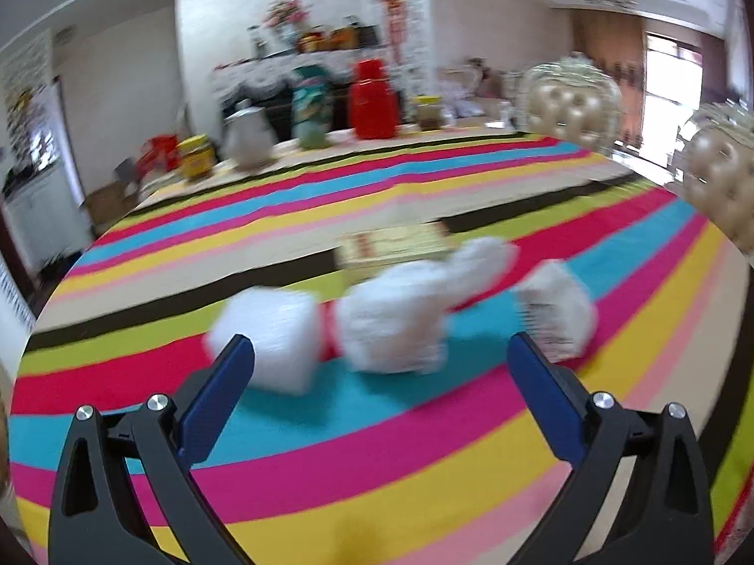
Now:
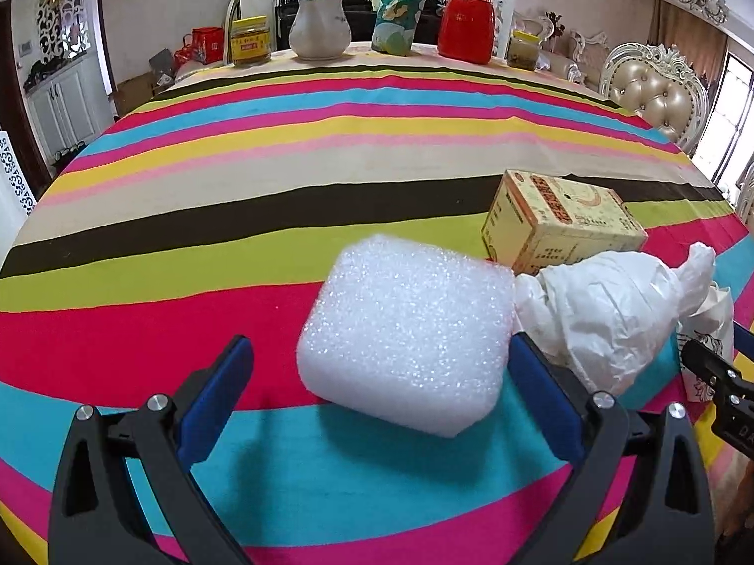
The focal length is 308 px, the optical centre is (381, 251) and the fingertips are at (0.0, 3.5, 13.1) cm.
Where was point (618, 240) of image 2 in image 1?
[411, 258]
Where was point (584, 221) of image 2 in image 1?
[387, 253]
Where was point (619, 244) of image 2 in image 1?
[407, 261]
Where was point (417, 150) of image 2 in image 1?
[314, 231]
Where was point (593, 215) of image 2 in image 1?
[398, 247]
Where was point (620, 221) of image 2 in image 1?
[424, 244]
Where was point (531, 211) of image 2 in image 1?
[343, 258]
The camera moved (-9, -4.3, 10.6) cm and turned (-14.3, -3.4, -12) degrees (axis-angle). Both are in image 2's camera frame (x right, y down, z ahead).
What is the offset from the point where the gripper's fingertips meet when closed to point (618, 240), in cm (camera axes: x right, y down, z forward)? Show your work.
Match in image 1: (411, 258)
Lens distortion: too large to triangulate
Depth: about 14.7 cm
Right of the camera: about 14.5 cm
Down from the camera: about -0.7 cm
From the fingertips = (right, down, depth) - fingertips = (14.5, -0.7, 14.7) - (0.0, 3.5, 13.1) = (14.5, -4.2, 1.6) cm
Between the fingers? no
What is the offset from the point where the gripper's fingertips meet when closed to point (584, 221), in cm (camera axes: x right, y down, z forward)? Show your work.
Match in image 1: (387, 253)
Lens distortion: too large to triangulate
Depth: about 14.8 cm
Right of the camera: about 11.6 cm
Down from the camera: about -1.7 cm
From the fingertips = (right, down, depth) - fingertips = (11.6, -1.7, 14.8) - (0.0, 3.5, 13.1) = (11.6, -5.2, 1.7) cm
Between the fingers? no
